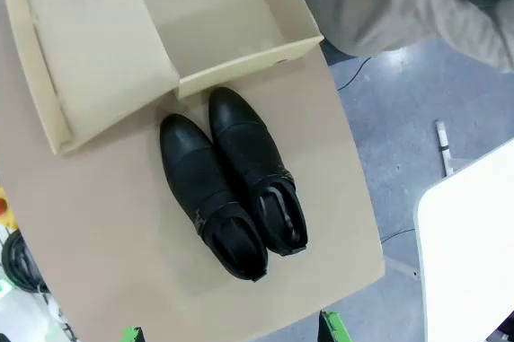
Operator: how long the shoe at 194,175 is in meters?
Robot: 0.262
Operator: Distance of the box from the lens in meters?
Robot: 0.393
Operator: If you measured straight from the box at 101,57 to the shoe at 194,175 with a ruler, what would you get in meters?
Robot: 0.216
